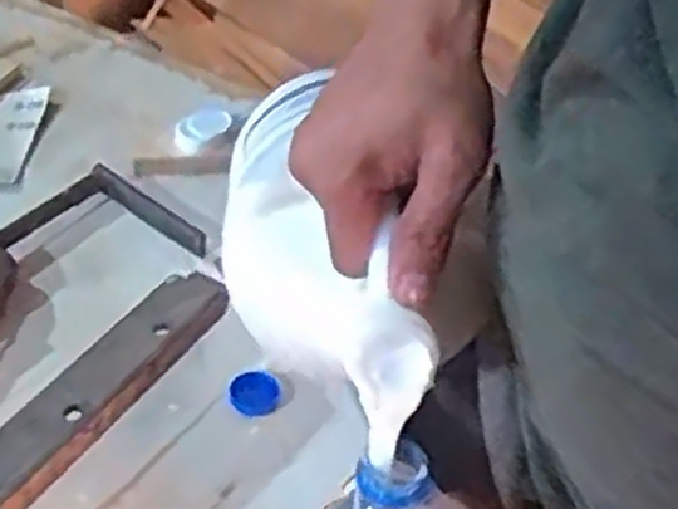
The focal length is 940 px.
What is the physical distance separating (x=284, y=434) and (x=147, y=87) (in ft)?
1.31

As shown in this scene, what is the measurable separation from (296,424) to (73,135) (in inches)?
13.77

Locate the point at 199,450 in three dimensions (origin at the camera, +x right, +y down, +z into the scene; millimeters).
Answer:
(-84, 117, 560)

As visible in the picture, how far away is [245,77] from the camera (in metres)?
1.52

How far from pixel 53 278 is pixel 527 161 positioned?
1.335 ft

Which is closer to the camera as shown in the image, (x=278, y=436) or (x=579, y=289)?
(x=579, y=289)

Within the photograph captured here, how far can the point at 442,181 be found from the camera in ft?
1.27

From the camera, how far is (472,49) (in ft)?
1.33

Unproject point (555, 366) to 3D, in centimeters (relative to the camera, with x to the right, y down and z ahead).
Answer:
(7.9, 4.1, 36.5)

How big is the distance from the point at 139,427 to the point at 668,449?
327 mm

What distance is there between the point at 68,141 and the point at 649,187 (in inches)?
22.79

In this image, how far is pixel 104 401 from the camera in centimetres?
50.8

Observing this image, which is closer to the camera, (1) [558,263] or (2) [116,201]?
(1) [558,263]

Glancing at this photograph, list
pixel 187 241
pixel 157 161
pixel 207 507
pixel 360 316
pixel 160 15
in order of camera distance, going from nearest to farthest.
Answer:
pixel 360 316, pixel 207 507, pixel 187 241, pixel 157 161, pixel 160 15

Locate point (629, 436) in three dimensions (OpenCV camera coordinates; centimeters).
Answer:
(9.6, 6.1, 33.5)

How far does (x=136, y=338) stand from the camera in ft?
1.80

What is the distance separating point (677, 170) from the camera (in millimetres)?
284

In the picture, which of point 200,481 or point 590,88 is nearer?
point 590,88

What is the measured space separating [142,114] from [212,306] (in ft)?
1.00

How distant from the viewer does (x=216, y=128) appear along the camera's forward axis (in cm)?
77.9

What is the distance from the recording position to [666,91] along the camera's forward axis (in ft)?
0.93

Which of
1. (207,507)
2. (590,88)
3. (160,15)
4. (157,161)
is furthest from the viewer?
(160,15)

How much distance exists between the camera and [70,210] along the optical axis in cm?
69.6
